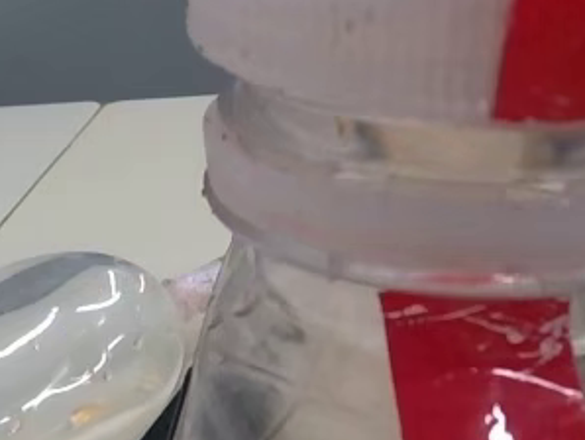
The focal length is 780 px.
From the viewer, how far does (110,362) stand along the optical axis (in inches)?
10.12

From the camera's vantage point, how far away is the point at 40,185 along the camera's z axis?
49.0 centimetres

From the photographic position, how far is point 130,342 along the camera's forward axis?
260 millimetres

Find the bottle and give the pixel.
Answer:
(495,389)

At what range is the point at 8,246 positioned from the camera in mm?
418

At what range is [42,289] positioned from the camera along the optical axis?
0.25m

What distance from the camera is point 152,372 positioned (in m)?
0.27
